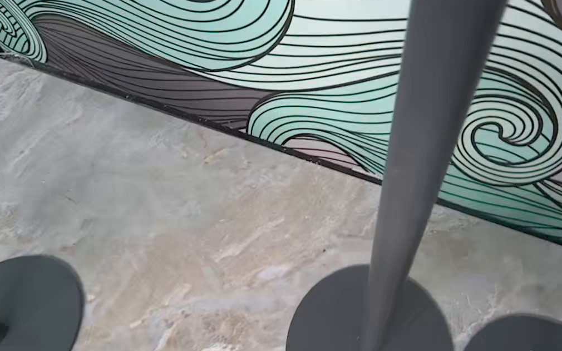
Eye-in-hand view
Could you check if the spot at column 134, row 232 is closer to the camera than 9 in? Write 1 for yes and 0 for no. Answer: 0
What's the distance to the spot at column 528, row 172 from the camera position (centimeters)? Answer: Somewhere near 33.0 cm.
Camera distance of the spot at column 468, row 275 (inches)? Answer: It's about 13.4 in away.
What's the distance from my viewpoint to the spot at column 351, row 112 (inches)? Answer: Roughly 15.3 in.
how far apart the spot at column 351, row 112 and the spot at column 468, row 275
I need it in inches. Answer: Close to 7.5 in.
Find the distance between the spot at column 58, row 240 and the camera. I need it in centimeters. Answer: The depth is 40.4 cm.
